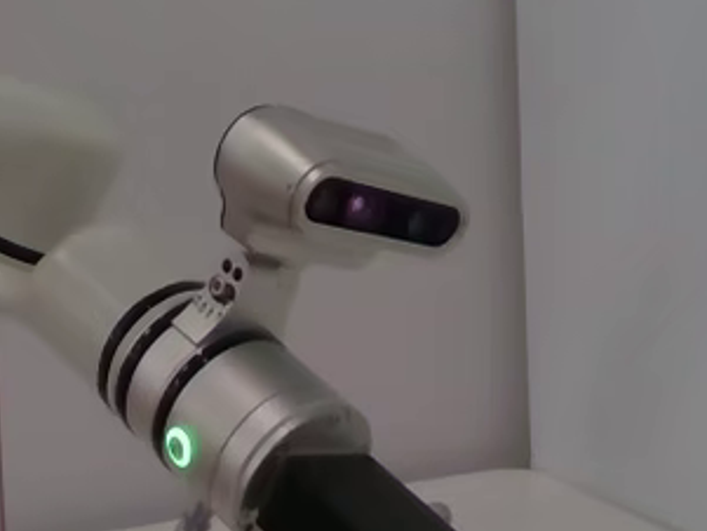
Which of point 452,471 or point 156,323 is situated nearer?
point 156,323

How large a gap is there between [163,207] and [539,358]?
0.292 meters

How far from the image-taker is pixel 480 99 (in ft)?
3.276

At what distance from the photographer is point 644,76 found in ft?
2.834

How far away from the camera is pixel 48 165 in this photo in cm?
59.4

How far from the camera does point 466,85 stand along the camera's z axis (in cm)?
99.3

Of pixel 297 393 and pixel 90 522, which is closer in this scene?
pixel 297 393

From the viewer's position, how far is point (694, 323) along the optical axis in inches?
33.54

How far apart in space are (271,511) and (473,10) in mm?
542

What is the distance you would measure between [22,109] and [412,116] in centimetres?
43.6

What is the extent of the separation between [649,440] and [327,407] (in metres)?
0.419

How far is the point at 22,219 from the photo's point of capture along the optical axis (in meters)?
0.600

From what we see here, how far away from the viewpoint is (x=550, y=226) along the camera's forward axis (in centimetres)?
97.9

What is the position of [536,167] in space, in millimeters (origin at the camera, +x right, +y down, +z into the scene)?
(127, -68, 985)

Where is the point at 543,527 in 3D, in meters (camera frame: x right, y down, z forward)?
(0.121, 0.167, 0.921)

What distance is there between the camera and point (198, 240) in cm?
94.2

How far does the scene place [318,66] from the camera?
0.952m

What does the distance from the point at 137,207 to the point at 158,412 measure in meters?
0.382

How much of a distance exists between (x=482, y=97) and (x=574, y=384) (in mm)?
209

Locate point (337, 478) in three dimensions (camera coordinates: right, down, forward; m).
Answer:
(-0.006, 0.077, 0.523)
